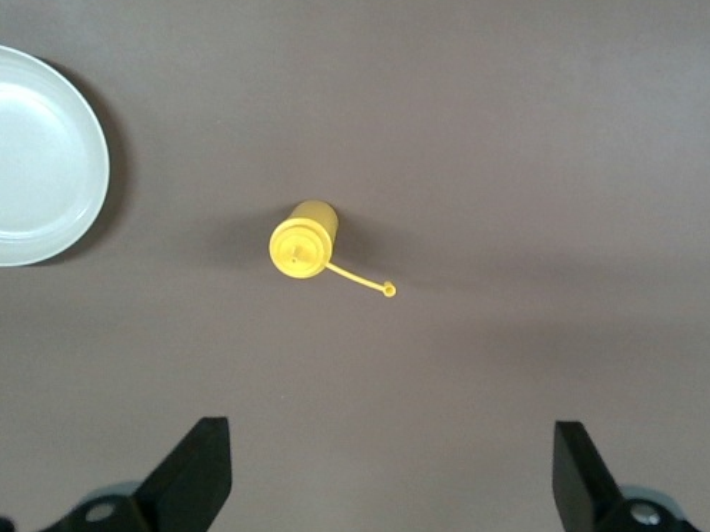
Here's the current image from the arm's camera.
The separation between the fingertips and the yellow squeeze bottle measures 273mm.
